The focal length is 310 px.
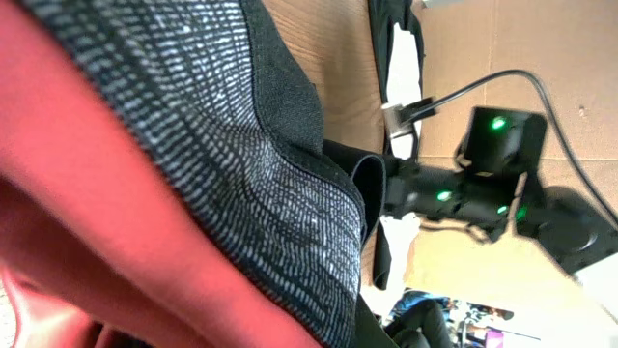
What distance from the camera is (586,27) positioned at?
2.366 ft

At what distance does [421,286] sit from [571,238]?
718 mm

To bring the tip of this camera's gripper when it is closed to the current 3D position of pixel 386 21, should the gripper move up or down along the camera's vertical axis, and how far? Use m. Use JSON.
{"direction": "up", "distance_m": 0.332}

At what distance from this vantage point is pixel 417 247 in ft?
3.036

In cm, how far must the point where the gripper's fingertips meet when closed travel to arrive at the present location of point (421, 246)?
90.4

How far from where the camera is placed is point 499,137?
0.959 feet

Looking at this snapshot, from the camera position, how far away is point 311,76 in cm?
40.0

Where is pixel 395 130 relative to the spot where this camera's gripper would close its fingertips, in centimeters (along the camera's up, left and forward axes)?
(8.1, -9.1, 24.2)

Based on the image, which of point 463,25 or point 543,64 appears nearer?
point 543,64

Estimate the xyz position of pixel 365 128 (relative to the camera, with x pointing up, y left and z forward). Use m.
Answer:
(0.084, -0.099, 0.573)

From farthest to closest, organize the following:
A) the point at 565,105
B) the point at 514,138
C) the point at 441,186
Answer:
the point at 565,105, the point at 441,186, the point at 514,138

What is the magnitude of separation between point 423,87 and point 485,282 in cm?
56.1

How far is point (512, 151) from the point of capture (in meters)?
0.294

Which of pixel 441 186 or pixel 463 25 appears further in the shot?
pixel 463 25

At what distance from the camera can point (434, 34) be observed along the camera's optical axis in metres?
0.885

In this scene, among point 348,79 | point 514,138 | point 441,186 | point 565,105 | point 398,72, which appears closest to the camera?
point 514,138

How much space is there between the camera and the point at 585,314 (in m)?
0.728

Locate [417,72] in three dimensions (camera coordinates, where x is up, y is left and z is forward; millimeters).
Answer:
(247, -259, 763)

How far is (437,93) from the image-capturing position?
0.876m

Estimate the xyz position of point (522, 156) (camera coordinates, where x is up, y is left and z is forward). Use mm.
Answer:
(17, -198, 292)

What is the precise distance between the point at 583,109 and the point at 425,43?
1.376 feet

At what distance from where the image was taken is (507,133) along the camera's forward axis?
289mm

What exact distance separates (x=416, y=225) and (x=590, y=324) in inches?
17.20

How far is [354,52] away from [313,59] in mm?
140

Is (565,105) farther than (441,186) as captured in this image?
Yes

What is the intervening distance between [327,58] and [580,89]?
67.6 centimetres
